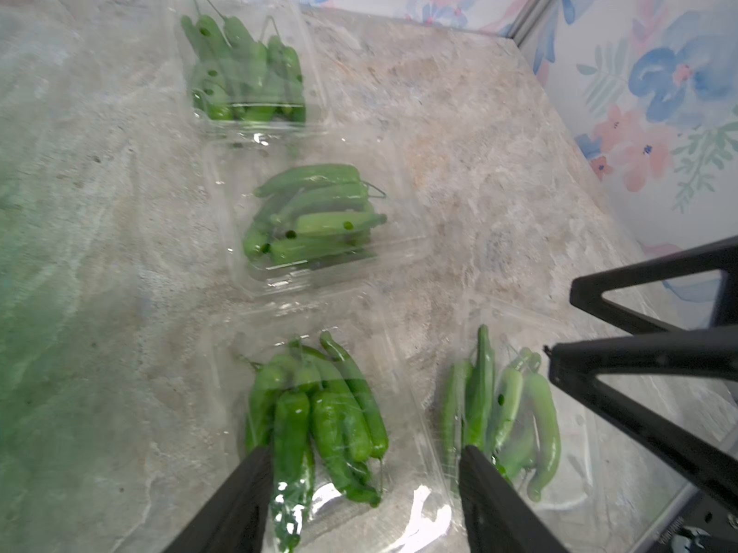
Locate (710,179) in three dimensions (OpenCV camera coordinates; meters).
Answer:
(0.502, -0.134, 0.462)

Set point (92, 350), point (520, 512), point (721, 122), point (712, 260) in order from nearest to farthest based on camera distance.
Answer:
1. point (520, 512)
2. point (712, 260)
3. point (92, 350)
4. point (721, 122)

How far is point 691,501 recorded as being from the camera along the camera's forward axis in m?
0.340

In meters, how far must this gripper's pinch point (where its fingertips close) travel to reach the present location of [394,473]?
0.184

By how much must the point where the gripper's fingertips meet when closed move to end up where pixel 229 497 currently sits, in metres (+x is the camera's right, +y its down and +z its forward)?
(-0.031, -0.004, -0.024)

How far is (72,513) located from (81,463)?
0.025m

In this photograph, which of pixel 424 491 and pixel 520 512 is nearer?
pixel 520 512

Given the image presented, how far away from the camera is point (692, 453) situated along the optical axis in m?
0.093

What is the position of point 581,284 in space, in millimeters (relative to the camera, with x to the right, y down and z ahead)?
(119, 4, 174)

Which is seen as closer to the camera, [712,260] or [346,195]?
[712,260]

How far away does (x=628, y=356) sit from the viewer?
0.099 meters

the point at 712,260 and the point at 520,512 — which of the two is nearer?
the point at 520,512

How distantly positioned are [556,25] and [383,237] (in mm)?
598

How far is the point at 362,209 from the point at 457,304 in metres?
0.138

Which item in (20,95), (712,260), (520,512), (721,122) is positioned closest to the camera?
(520,512)

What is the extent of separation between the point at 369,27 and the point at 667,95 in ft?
1.537

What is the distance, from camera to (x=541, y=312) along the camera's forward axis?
0.363 meters

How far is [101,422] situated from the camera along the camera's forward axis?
20.2 cm

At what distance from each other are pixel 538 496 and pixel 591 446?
10.2 centimetres

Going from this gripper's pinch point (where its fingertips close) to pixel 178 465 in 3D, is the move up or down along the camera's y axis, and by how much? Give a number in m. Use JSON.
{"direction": "down", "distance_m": 0.068}

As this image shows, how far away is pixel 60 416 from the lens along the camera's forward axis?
0.197 meters

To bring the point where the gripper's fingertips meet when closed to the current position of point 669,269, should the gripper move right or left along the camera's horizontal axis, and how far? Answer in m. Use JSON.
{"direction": "right", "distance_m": 0.145}

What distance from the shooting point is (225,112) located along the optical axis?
0.282 meters

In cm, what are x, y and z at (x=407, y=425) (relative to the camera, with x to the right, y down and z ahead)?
(3.4, 12.1, 26.7)

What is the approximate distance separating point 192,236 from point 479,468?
27.1cm

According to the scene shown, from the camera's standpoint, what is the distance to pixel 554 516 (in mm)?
281

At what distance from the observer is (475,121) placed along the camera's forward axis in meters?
0.470
